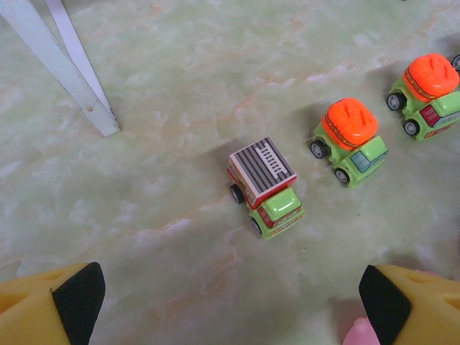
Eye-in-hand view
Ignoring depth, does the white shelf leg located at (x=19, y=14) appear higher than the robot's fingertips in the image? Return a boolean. true
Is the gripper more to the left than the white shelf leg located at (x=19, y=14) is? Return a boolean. false
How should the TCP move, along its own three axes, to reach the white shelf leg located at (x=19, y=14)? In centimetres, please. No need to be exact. left by 8 centimetres, up by 7 centimetres, forward by 5 centimetres
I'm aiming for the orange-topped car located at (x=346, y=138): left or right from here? right
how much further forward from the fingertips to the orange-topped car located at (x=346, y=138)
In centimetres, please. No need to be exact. 9 centimetres
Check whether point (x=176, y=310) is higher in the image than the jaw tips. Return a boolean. false
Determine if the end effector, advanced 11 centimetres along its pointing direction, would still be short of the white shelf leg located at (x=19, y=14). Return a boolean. false
